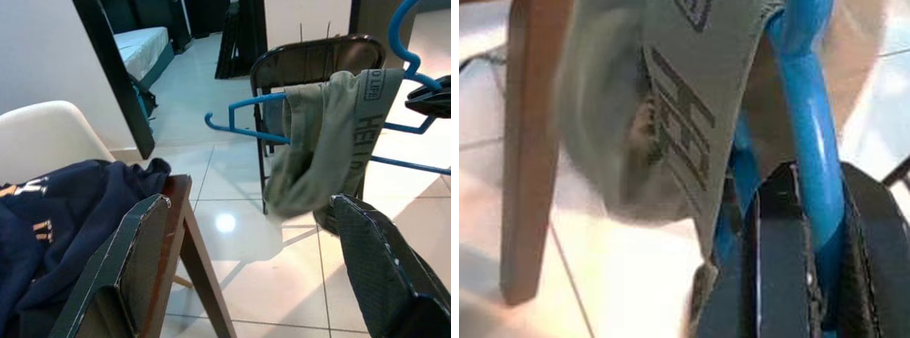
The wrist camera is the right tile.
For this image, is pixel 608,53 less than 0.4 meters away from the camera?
Yes
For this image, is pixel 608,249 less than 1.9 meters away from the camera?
Yes
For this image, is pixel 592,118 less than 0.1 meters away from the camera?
No
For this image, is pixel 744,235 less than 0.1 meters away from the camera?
Yes
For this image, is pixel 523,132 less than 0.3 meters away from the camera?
No
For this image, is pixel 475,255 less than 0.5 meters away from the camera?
No
